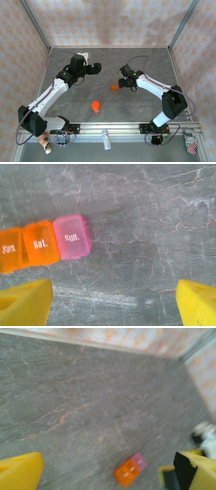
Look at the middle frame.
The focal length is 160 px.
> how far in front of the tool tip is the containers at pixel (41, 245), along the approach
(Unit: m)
~0.056 metres
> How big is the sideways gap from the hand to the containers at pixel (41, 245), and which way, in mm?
67 millimetres to the left
